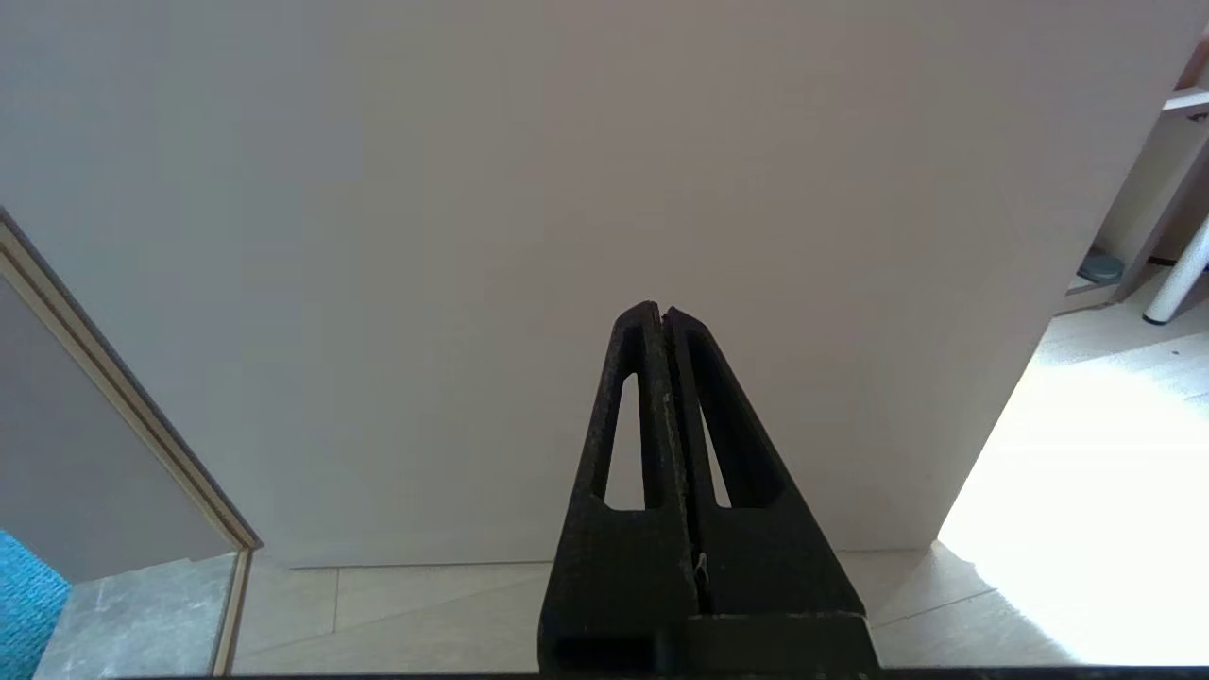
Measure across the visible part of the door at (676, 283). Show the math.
Real size ~ 91.5 cm
Endpoints: (67, 283), (1064, 283)
Apparent size = 1064 - 67 = 997 px
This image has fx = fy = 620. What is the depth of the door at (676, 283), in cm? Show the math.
Distance from the camera = focal length * real size / apparent size = 620 * 91.5 / 997 = 56.9 cm
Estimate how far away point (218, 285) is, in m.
0.555
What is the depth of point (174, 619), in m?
0.825
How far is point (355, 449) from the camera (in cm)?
70.4
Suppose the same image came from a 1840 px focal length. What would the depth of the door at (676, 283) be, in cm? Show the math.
Distance from the camera = focal length * real size / apparent size = 1840 * 91.5 / 997 = 168.9 cm
